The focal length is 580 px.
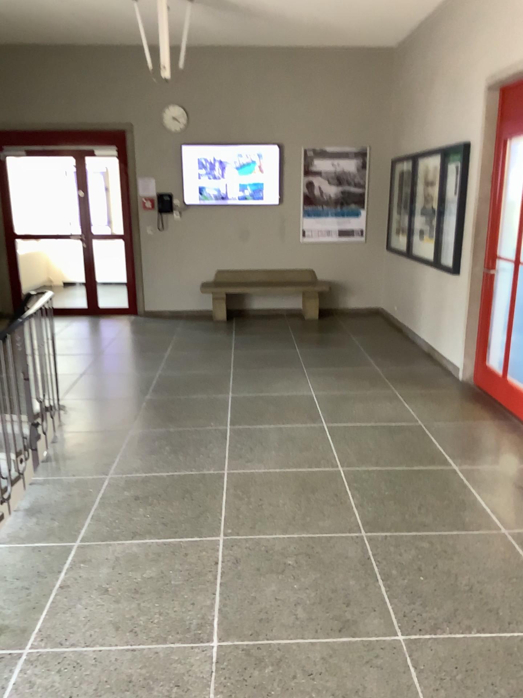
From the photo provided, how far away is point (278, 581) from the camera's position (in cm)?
245

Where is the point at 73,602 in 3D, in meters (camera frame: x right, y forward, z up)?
(-0.76, 2.34, -1.06)

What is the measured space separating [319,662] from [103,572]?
40.2 inches

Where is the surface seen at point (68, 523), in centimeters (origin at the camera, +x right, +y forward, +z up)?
(-96, 289, -91)

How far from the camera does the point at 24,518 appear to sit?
2928mm

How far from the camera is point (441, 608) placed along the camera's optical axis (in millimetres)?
2283

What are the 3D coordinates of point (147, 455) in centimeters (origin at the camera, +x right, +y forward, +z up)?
(-71, 364, -72)

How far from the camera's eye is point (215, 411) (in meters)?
4.34

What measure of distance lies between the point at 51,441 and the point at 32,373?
2.17 feet

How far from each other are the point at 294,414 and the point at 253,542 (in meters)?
1.63

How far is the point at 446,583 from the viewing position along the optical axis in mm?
2422

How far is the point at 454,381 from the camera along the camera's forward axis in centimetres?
498

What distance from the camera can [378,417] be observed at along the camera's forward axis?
423 cm

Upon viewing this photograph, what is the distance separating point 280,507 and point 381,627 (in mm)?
951

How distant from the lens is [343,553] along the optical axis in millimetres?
2633

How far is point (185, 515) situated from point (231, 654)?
0.97 m

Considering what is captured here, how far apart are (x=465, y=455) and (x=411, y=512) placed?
84 centimetres

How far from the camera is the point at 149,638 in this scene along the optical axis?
214 centimetres
